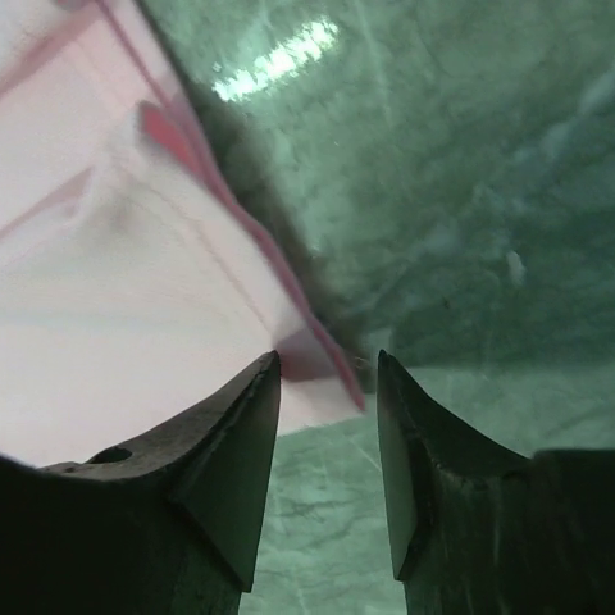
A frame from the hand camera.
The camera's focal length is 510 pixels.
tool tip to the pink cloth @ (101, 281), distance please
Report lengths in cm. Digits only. 7.9
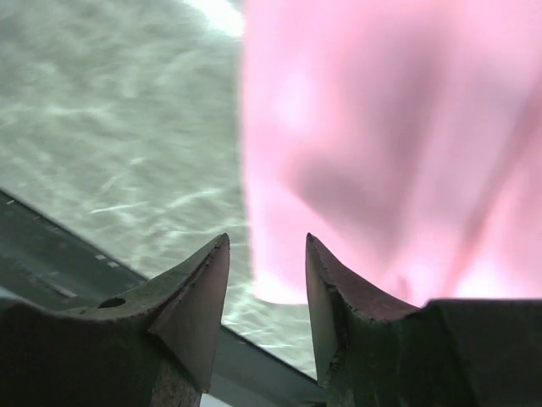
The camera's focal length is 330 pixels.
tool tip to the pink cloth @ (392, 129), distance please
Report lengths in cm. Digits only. 8.4
